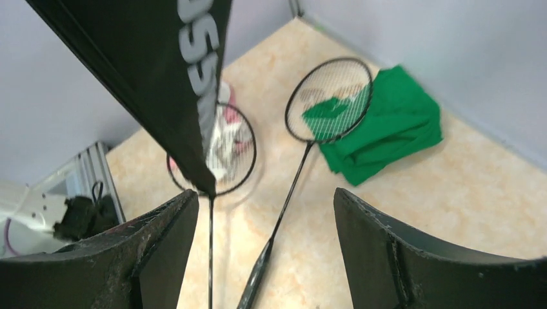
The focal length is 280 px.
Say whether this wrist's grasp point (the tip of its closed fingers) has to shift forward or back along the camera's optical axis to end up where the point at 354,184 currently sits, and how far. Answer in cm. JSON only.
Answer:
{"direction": "forward", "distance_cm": 38.9}

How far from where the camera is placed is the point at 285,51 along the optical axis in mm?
786

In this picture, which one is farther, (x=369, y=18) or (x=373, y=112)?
(x=369, y=18)

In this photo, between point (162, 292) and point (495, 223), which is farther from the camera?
point (495, 223)

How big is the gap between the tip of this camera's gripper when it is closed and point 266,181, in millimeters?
458

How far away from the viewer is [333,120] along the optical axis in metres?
0.595

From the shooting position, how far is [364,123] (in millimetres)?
554

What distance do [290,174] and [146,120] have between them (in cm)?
39.5

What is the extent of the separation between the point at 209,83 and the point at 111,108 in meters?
0.631

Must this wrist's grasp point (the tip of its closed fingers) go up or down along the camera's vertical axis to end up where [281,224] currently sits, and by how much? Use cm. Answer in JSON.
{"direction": "down", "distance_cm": 11.5}

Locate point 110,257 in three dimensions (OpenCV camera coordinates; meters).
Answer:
(-0.040, 0.025, 0.068)

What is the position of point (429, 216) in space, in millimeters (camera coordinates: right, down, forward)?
(271, 105, 480)

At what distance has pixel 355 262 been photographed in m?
0.113

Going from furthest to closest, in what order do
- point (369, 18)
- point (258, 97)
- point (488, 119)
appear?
point (258, 97) > point (369, 18) > point (488, 119)

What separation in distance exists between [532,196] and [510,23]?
10.86 inches

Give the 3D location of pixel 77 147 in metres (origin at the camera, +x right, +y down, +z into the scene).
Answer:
(-0.577, -0.026, 0.813)

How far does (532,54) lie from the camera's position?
39.0 centimetres

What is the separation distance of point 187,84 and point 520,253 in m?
0.529

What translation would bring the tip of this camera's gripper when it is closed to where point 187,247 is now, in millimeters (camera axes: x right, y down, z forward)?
(-36, 22, -19)

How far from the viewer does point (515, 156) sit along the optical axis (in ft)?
1.599

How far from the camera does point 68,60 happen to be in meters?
0.652

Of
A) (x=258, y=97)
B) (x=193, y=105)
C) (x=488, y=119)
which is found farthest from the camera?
(x=258, y=97)

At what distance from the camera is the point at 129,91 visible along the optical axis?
0.203 m

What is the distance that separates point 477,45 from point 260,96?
18.25 inches

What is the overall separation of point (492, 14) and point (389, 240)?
48.7 centimetres

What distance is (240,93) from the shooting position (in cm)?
75.8
